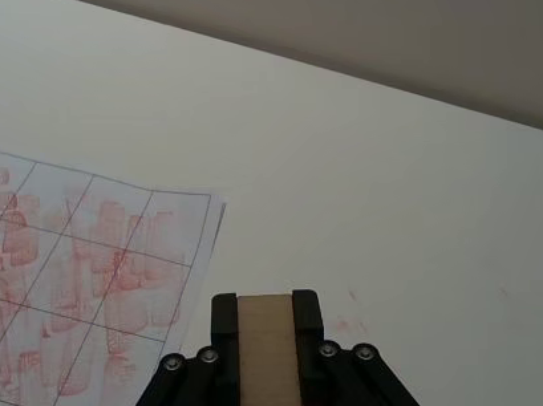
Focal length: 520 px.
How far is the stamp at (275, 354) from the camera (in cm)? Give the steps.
True span ≈ 1.6 cm
Edge pixels: (239, 356), (296, 353)
Span in the image = sqrt((296 - 239)^2 + (356 - 353)^2) = 57 px
Depth = focal length * true span / span in the image = 520 * 1.6 / 57 = 14.6 cm
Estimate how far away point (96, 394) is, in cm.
20.6
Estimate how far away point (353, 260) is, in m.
0.260
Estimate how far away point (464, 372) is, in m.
0.228
